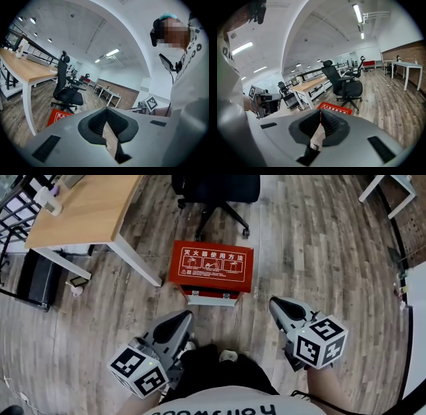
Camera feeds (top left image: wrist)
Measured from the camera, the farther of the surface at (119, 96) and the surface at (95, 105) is the surface at (119, 96).
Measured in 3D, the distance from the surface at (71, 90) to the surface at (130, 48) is 3.20 metres.
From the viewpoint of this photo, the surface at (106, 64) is 5.25 metres away.
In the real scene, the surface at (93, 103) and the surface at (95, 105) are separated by 0.20 metres, point to point.
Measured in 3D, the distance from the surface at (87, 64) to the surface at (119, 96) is 4.98 metres.
